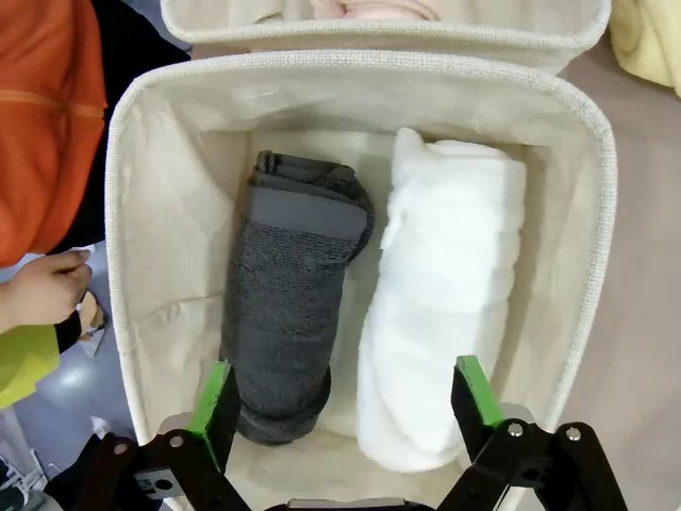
far object the point at [468, 164] vs the point at [354, 34]: the point at [468, 164]
far object the point at [263, 216] vs the point at [113, 122]: the point at [263, 216]
the point at [419, 308] camera distance: 212 mm
depth of the point at [461, 181]: 190 mm
lens-to-point at [444, 274] distance: 203 mm
Euclidean the point at [461, 181]–the point at [263, 216]: 111 mm
